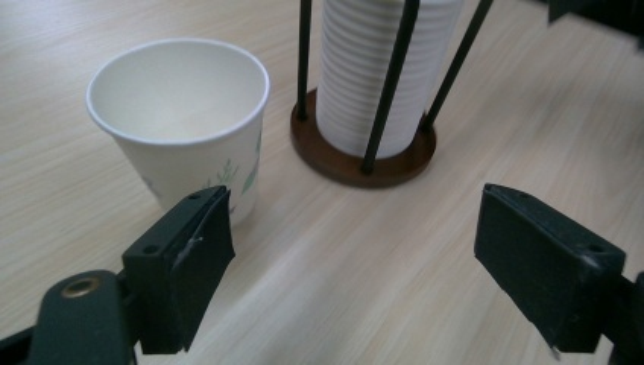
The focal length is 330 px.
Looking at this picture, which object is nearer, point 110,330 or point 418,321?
point 110,330

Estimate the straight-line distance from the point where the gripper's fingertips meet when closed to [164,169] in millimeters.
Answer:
74

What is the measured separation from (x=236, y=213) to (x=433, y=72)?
0.135m

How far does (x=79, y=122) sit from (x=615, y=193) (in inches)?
15.38

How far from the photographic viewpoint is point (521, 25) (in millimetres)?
424

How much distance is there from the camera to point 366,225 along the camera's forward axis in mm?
200

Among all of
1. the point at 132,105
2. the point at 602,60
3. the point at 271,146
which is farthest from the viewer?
the point at 602,60

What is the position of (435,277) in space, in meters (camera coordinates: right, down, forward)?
(0.063, 0.053, 0.184)

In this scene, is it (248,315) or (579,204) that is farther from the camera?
(579,204)

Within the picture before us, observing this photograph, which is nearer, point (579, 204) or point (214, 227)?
point (214, 227)

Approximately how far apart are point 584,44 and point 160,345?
0.538 metres

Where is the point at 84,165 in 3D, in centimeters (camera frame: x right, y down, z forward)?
(-14.8, -1.1, 20.4)

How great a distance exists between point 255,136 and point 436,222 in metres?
0.129

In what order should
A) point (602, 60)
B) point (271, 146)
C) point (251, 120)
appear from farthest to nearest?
point (602, 60), point (271, 146), point (251, 120)

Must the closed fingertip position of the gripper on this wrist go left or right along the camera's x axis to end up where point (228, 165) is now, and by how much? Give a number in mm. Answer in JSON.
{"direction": "left", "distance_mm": 49}

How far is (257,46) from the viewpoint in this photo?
0.315 meters

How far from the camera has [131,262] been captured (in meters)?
0.065

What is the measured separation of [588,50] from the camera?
40.0cm

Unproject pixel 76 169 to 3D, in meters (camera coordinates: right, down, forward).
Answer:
(-0.151, -0.008, 0.201)

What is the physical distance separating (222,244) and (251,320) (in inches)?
3.38

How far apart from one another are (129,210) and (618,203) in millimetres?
330

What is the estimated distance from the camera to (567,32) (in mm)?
425

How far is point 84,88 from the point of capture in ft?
0.813

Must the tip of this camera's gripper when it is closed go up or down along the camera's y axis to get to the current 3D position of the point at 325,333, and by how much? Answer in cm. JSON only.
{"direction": "down", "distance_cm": 6.5}

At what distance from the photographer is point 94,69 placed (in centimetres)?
26.5

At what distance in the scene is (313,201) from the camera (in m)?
0.207

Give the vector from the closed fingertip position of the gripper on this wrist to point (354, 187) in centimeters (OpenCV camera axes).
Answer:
(1.2, -0.4, 10.3)
